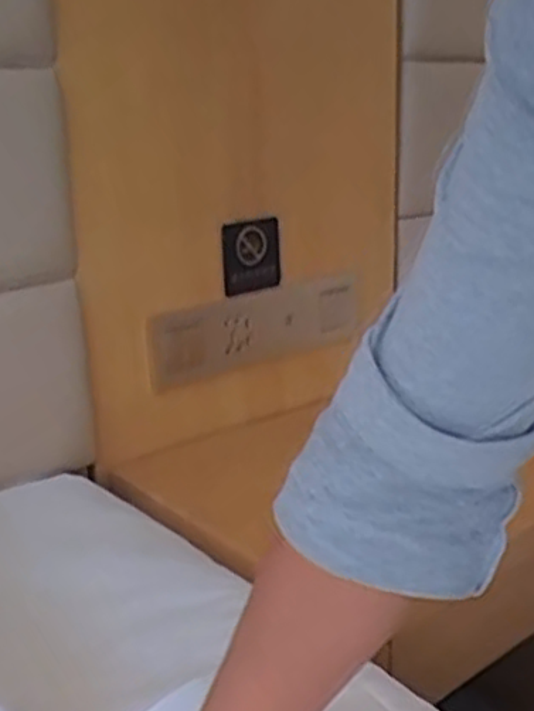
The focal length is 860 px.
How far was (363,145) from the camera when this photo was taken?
49.43 inches

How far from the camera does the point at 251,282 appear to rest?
115.2cm

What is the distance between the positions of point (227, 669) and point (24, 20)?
0.93 meters

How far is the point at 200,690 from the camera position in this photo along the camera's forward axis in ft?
1.87

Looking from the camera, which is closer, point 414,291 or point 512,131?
point 512,131

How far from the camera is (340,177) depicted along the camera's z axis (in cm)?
123.1

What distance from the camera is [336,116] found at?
1227 millimetres

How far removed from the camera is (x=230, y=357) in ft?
3.76

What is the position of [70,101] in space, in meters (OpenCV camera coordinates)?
(-0.215, -0.277, 0.938)

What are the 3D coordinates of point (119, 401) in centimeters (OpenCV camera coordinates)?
(-18.1, 5.7, 105.6)

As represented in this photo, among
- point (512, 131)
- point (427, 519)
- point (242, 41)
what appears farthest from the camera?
point (242, 41)

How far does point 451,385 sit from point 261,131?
0.90 metres

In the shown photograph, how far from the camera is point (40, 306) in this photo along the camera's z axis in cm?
95.9

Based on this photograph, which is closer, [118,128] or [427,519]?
[427,519]

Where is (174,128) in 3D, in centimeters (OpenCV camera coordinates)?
(-11.4, -28.3, 106.7)

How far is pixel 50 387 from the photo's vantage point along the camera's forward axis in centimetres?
102.6

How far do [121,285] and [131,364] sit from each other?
0.10 m

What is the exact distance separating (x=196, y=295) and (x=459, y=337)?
2.662 ft

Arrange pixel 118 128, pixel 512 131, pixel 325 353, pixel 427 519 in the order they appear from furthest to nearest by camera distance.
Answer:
pixel 325 353 > pixel 118 128 > pixel 427 519 > pixel 512 131

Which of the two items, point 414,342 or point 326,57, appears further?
point 326,57

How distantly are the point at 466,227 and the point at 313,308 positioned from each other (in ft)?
3.00

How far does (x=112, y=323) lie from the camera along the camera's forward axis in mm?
1030

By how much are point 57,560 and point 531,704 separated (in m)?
0.68
